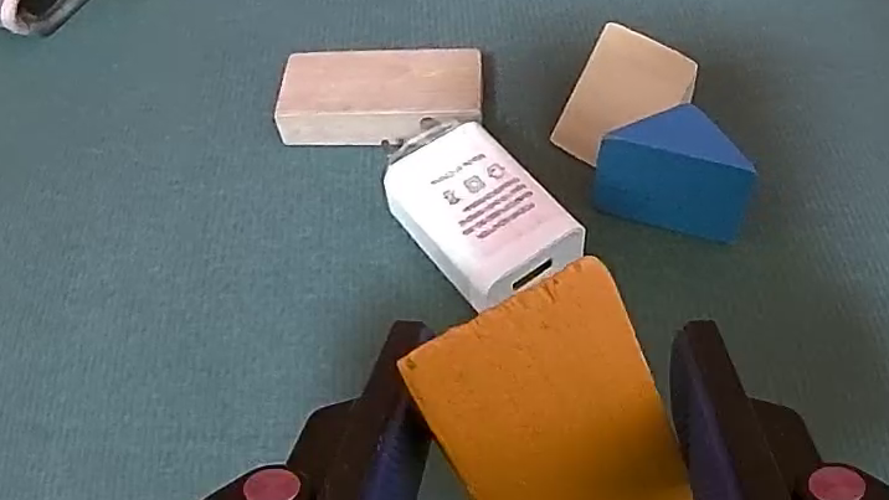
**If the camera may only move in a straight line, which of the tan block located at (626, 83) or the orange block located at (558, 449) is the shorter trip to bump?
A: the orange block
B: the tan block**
A

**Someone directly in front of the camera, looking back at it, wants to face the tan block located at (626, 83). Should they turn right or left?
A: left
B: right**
A

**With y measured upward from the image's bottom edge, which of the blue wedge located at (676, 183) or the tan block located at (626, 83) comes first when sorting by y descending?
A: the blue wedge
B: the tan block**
B

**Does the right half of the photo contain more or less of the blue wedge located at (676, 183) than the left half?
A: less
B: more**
B

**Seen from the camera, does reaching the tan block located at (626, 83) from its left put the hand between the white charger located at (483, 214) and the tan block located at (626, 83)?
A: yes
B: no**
A

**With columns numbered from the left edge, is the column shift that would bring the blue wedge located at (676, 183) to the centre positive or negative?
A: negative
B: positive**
A

